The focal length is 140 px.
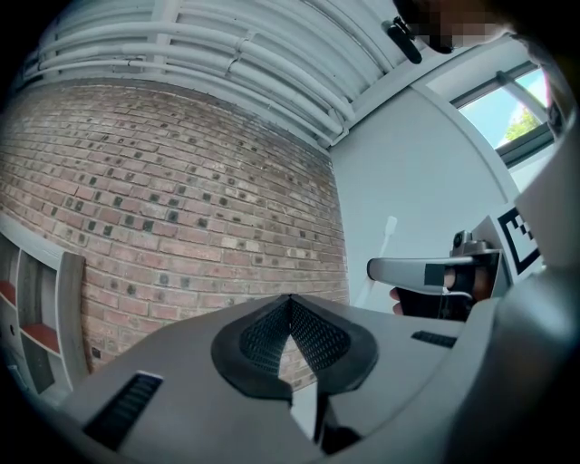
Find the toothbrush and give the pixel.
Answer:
[387, 238]

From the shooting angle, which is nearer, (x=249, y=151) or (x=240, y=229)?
(x=240, y=229)

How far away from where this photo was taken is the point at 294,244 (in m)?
0.70

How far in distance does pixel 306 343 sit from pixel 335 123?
1273 mm

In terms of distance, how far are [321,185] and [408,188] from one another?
1.994ft

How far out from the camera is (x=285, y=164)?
0.84 meters

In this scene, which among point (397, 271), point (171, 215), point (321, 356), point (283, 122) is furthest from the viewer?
point (283, 122)

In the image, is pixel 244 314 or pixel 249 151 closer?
pixel 244 314

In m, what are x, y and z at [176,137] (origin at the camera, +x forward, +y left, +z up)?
(0.476, 0.543, 0.458)

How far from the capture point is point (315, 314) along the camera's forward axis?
72 mm

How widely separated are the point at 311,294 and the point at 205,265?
20.50 inches

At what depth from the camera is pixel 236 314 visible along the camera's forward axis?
71 millimetres

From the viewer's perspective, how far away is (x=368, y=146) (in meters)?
0.96

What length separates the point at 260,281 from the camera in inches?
21.60

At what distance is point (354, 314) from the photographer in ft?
0.21

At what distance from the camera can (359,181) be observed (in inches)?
38.88

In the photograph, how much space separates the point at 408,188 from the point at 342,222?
525 mm

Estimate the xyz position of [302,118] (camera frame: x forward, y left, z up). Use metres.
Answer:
(0.909, -0.112, 0.903)
